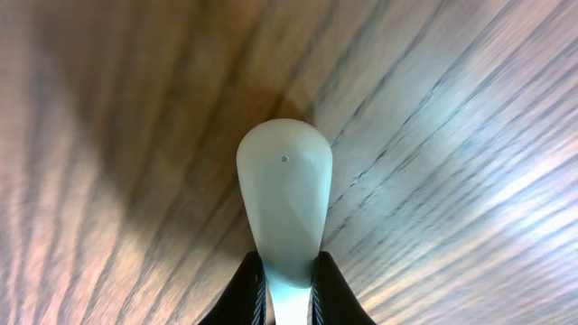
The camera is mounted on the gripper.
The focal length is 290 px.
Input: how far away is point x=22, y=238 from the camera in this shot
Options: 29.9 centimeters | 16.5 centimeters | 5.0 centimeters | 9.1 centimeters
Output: 9.1 centimeters
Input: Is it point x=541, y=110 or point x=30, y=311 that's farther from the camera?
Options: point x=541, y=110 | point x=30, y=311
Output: point x=30, y=311
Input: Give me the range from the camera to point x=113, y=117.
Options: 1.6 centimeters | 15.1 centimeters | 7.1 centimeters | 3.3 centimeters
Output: 7.1 centimeters
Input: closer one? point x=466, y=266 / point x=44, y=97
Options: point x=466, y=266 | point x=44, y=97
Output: point x=44, y=97
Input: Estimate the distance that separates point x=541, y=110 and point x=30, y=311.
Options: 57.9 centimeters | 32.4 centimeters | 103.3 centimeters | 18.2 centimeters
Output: 18.2 centimeters
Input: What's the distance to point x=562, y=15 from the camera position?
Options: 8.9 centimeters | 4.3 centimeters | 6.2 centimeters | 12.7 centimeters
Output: 6.2 centimeters
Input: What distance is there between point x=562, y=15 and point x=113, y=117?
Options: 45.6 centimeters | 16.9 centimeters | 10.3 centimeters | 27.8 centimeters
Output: 10.3 centimeters
